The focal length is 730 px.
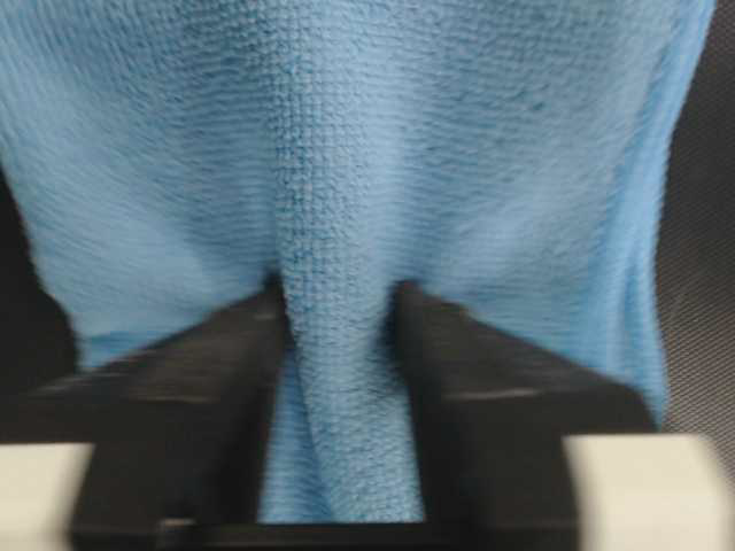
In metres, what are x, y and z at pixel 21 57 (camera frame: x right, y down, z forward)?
(-0.065, -0.041, 0.141)

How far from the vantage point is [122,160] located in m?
0.153

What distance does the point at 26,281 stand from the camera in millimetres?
157

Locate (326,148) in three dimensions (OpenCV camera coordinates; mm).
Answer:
(-5, -23, 139)

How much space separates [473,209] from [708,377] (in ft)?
0.213

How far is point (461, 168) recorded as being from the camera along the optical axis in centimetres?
15.0

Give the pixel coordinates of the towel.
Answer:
(346, 138)

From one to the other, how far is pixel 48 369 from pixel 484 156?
0.109 m

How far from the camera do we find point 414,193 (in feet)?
0.492

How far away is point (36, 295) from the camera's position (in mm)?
156

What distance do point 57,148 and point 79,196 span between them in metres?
0.011

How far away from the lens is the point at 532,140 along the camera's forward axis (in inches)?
5.85

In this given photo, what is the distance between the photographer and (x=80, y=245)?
0.156 meters

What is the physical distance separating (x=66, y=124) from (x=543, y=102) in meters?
0.096

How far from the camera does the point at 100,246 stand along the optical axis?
6.15 inches
